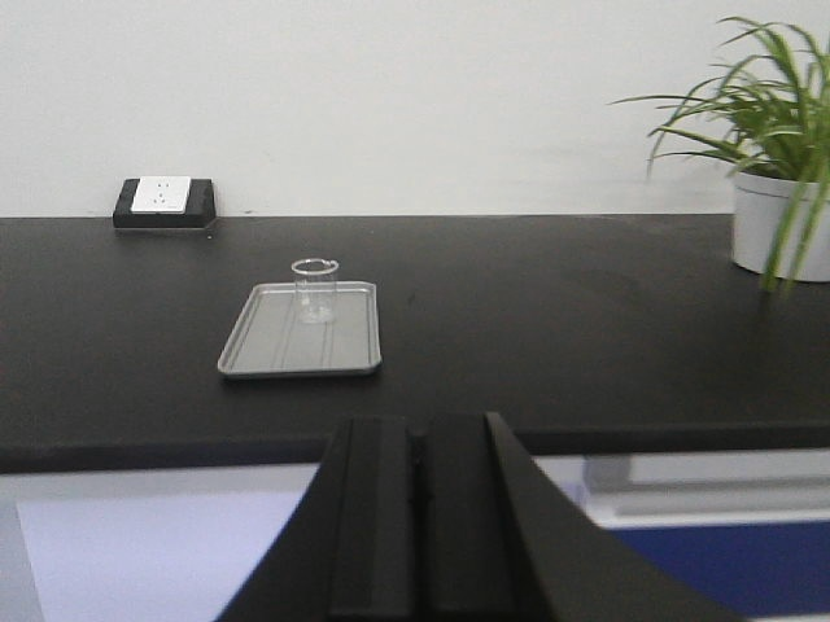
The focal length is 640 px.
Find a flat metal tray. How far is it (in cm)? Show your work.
Pixel: (266, 353)
Edge pixels: (231, 331), (378, 326)
Apparent span = sqrt((378 - 231)^2 + (331 - 326)^2) = 147 px
Physical span: about 14.7 cm
Distance = focal length * physical span / apparent span = 640 * 14.7 / 147 = 64.0 cm
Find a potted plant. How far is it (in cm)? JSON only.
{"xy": [778, 169], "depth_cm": 83.3}
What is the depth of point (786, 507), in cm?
57.3
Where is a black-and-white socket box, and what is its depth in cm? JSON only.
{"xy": [161, 200], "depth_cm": 108.6}
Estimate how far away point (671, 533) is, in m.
0.57
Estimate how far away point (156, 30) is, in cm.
106.4
